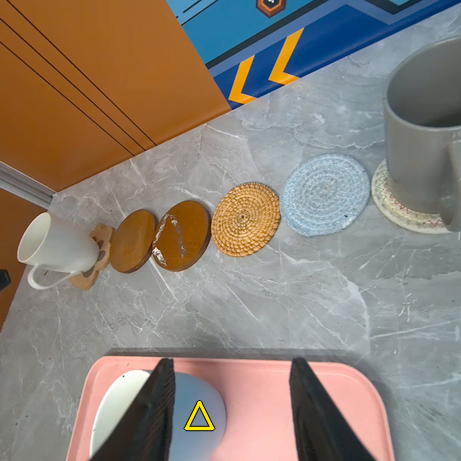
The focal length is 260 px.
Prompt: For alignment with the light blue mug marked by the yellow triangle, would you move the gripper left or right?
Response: left

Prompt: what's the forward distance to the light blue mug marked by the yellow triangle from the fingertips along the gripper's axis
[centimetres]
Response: 6.8 cm

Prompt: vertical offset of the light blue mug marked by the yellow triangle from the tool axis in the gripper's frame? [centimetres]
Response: down 15.1 cm

